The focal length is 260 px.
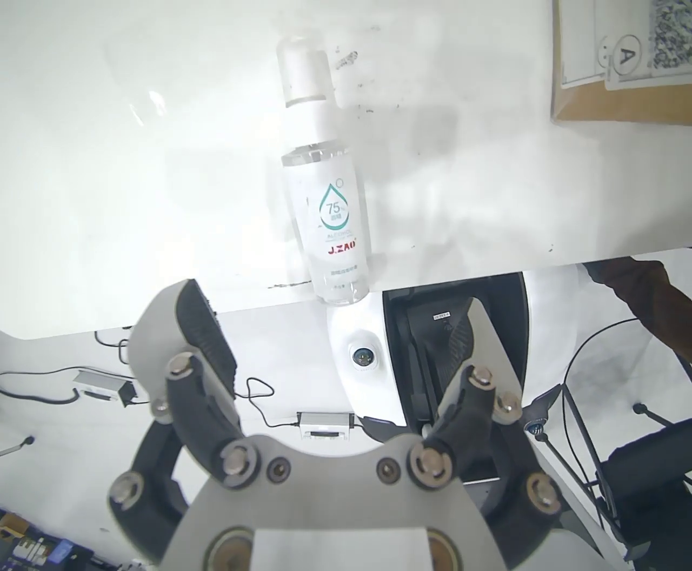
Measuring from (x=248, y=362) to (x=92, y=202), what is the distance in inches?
40.26

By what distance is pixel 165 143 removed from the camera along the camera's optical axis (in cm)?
16.0

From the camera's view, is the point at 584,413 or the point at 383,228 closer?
the point at 383,228

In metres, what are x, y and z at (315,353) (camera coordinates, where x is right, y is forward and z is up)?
(-0.088, 1.072, -0.274)

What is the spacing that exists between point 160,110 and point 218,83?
0.137 ft

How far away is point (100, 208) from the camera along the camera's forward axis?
0.600 feet

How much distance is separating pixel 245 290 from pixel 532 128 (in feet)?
0.747

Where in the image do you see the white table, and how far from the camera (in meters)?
[135,163], 0.166 meters

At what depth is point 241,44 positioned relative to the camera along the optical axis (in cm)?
13.3

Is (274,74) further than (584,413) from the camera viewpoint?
No

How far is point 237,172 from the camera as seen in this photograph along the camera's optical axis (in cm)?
16.8

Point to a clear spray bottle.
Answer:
(328, 216)

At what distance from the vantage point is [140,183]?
0.173 metres

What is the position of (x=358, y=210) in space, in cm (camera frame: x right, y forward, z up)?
(1.2, 14.9, 4.5)

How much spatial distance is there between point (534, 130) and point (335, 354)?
56.1 cm

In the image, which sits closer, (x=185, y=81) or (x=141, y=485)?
(x=141, y=485)

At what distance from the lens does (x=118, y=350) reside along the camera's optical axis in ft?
3.574

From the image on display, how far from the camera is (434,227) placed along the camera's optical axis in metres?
0.180

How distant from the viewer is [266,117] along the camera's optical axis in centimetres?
15.1
